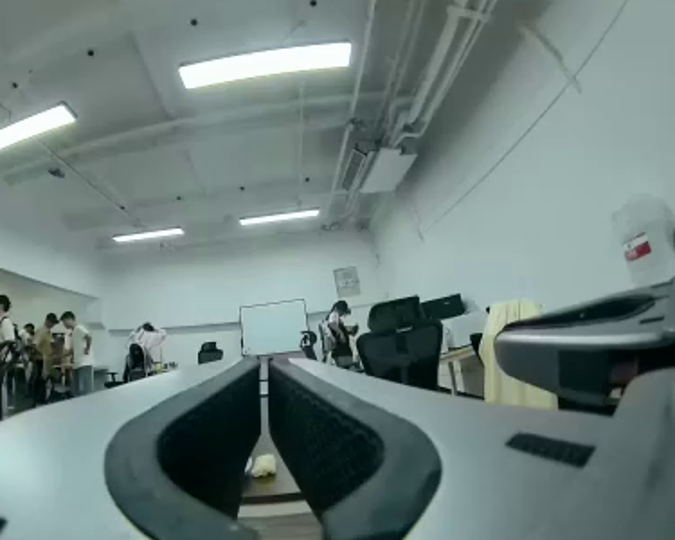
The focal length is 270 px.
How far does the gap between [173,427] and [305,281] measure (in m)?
4.853

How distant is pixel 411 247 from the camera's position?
13.172 ft

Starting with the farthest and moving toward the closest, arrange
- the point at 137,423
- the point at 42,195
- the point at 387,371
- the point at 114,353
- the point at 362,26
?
the point at 114,353
the point at 42,195
the point at 362,26
the point at 387,371
the point at 137,423

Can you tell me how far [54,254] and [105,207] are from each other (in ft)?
3.745

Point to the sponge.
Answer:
(265, 465)

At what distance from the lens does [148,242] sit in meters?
4.137

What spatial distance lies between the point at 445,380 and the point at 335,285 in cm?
236.7

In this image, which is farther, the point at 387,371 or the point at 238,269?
the point at 238,269

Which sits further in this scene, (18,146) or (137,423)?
(18,146)

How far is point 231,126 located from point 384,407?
117.31 inches

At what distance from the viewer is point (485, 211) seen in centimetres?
252.7

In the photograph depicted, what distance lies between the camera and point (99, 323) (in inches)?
149.75

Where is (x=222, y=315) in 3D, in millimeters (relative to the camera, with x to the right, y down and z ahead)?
(-1938, 845, 4417)

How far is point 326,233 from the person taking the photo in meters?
5.196

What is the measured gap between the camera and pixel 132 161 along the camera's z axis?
248.0 centimetres

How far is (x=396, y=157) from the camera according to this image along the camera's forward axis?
9.662ft

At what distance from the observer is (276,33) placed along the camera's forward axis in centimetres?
177.9

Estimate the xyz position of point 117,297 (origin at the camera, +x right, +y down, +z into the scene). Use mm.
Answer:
(-3989, 670, 4004)
